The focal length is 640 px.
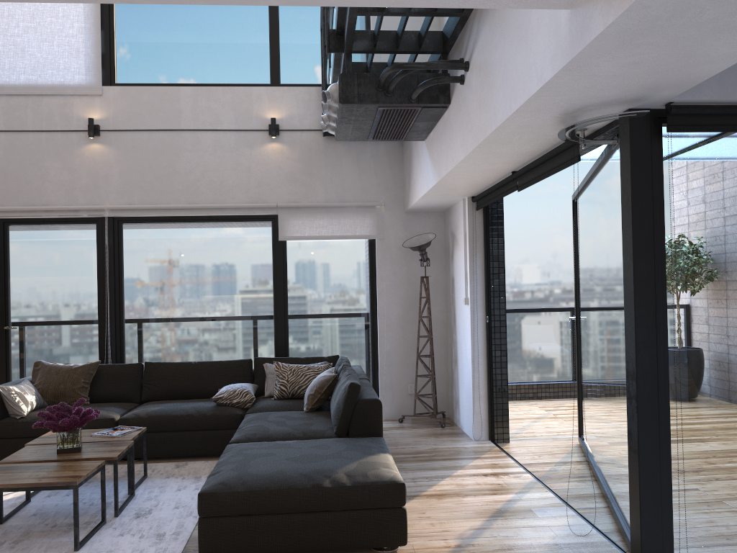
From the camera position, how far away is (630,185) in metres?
2.82

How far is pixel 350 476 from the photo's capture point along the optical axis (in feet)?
10.3

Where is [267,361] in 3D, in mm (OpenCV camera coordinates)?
(-911, 680, 5748)

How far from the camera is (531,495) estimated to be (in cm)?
390

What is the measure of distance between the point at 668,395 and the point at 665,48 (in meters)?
1.51

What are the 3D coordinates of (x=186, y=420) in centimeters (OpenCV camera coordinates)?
(-141, 104, 495)

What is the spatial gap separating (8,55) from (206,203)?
7.57 feet

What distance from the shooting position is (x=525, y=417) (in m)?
6.42

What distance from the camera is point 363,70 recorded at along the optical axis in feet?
15.1

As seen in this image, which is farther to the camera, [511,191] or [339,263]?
[339,263]

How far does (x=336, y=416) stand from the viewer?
4137mm

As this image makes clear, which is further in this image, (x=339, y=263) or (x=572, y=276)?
(x=572, y=276)

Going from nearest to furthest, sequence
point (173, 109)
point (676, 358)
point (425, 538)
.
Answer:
point (676, 358)
point (425, 538)
point (173, 109)

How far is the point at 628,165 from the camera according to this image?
2832 mm

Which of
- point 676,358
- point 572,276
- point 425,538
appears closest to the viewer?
point 676,358

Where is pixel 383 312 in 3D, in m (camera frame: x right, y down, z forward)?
(0.15, 0.26, 6.31)

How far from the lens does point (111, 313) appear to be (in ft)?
20.1

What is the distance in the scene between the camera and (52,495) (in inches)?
162

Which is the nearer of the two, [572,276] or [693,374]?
[693,374]

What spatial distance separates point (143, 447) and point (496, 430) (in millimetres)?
2808

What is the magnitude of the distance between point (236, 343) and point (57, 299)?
1.75 m

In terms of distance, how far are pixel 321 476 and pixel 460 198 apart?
9.97 feet

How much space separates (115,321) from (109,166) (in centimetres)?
149
